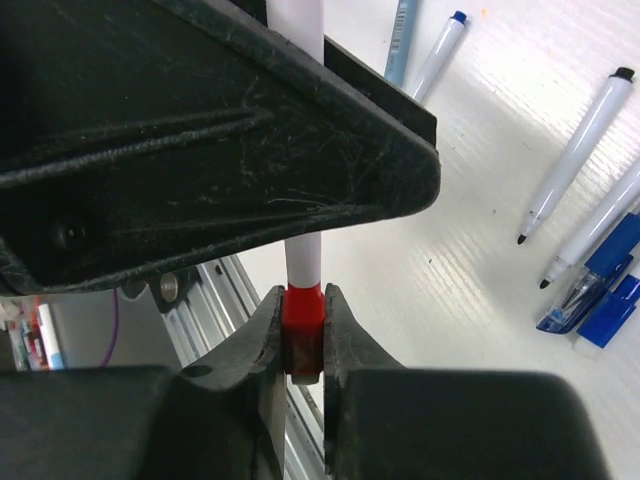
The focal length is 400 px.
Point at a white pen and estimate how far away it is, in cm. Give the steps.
Position in the image: (607, 104)
Edges: (564, 149), (584, 162)
Size in the image = √((584 − 564)² + (162 − 149)²) = 24 px
Actual size ≈ 1.1 cm
Distance = focal length × actual size ÷ size in the image = 400 × 1.1 ÷ 24 = 18.3 cm
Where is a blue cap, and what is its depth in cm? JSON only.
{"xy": [623, 239], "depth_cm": 16.7}
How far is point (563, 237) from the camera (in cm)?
18.7
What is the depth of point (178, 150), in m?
0.067
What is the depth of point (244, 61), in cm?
6.3
